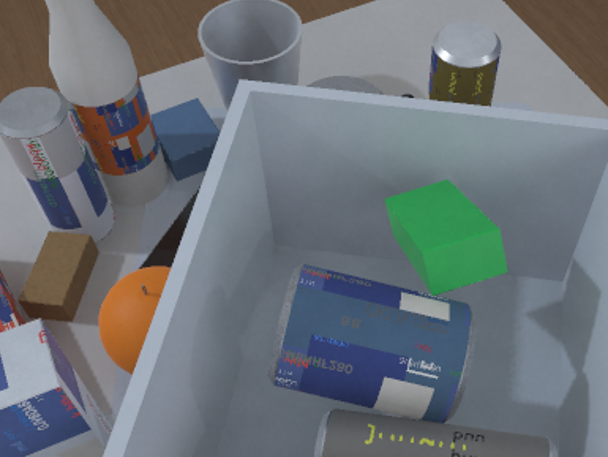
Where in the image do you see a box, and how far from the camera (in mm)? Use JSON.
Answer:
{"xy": [59, 277], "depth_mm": 625}

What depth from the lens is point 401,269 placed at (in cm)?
63.5

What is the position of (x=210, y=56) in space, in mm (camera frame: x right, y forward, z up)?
(-76, 672, 142)

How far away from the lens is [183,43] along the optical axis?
2.066 metres

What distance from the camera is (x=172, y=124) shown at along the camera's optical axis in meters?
0.723

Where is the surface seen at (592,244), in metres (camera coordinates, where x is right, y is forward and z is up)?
(0.197, 0.518, -0.010)

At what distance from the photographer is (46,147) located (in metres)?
0.583

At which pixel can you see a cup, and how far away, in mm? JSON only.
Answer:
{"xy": [251, 40], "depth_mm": 741}

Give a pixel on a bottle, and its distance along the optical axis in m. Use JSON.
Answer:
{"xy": [97, 75], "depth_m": 0.592}

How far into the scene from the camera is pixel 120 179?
0.673 m

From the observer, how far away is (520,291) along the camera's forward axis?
61.4 centimetres

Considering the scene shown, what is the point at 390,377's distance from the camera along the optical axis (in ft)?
1.381

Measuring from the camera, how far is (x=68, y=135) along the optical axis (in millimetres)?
592
